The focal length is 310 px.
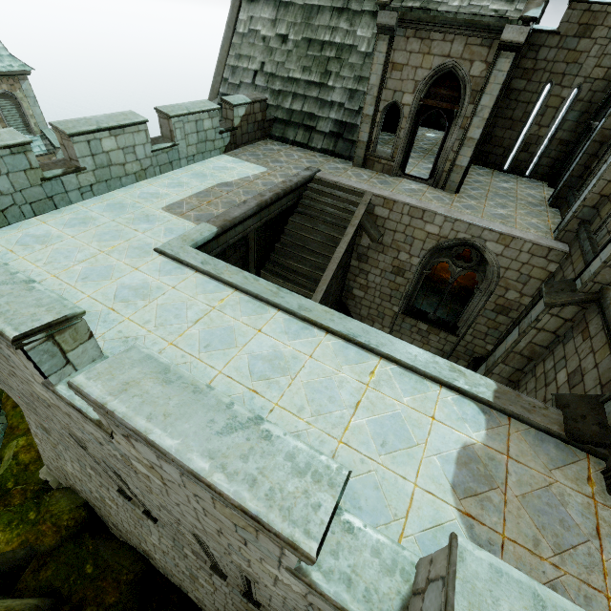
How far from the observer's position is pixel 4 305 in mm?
3182

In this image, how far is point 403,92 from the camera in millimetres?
10766

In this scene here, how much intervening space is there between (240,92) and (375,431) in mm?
16725

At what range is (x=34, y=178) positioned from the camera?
24.0 feet

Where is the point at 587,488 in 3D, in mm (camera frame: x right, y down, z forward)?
(3806, 2466, 4121)

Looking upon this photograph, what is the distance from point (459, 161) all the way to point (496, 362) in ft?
23.5

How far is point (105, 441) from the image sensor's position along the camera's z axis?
384 centimetres

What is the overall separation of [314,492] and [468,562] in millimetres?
1094

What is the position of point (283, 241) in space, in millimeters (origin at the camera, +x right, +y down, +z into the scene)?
(-849, -2437, 11555)

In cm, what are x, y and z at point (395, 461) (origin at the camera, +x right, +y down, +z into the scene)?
(122, 211, 412)

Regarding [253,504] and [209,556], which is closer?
[253,504]

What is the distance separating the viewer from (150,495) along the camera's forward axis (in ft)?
16.9

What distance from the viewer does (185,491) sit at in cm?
295

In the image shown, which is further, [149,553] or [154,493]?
[149,553]

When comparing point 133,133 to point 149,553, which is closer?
point 133,133

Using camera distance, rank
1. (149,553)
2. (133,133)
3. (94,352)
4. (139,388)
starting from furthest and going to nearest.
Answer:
1. (149,553)
2. (133,133)
3. (94,352)
4. (139,388)

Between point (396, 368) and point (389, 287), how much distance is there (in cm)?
807

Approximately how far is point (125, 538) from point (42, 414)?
742 centimetres

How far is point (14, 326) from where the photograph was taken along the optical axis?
2.99m

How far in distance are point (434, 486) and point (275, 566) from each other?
7.33 feet

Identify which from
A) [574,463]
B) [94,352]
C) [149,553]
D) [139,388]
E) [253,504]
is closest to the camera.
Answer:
[253,504]

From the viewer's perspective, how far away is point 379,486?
3881 mm

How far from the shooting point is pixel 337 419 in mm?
4484
